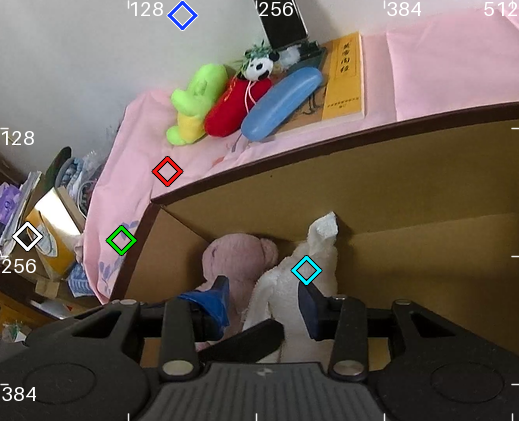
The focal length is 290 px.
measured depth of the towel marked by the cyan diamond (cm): 20
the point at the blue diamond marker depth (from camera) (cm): 50
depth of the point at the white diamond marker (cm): 75
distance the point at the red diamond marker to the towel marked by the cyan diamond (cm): 44
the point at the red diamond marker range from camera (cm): 56
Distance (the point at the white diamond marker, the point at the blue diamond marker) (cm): 83
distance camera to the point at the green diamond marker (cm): 56
